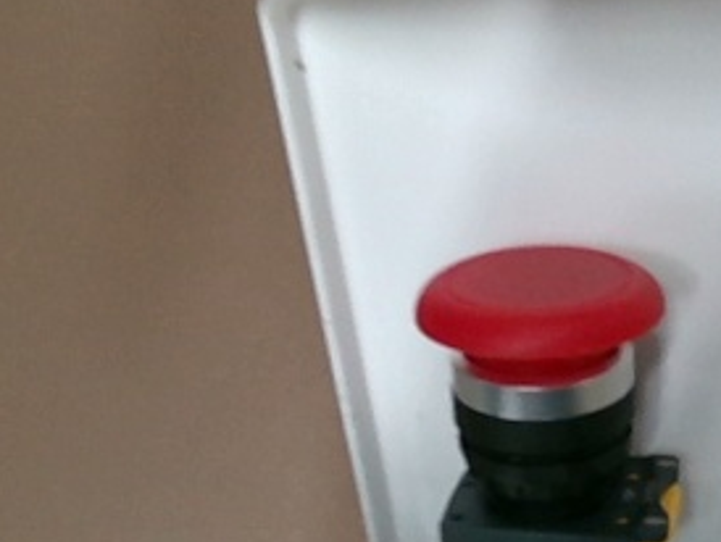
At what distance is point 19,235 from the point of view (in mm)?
391

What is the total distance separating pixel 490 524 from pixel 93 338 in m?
0.24

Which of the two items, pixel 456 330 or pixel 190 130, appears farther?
pixel 190 130

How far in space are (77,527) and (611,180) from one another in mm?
302

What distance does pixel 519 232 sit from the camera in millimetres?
198

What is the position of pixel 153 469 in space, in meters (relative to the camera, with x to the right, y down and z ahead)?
(-0.075, 0.074, 0.399)

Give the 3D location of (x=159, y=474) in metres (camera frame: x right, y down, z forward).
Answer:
(-0.073, 0.076, 0.399)

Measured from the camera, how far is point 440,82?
0.19m

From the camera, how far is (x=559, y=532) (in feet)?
0.59

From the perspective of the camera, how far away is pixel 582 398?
173mm

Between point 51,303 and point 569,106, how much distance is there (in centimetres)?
25.9

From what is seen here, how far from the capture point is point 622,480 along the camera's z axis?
0.19 meters

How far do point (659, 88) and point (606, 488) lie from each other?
75 millimetres

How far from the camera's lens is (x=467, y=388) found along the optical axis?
0.18 meters

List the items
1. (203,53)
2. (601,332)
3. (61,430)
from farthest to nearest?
(61,430)
(203,53)
(601,332)

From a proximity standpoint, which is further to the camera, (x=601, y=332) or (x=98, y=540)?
(x=98, y=540)

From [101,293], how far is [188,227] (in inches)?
1.76

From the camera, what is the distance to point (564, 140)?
0.620ft

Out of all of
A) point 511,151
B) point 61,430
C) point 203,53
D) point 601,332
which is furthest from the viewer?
point 61,430

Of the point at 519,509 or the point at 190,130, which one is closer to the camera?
the point at 519,509

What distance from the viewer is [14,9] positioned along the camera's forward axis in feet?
1.20

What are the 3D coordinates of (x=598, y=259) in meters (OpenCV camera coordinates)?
(0.044, -0.002, 0.184)

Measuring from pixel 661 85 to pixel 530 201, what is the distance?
1.33 inches
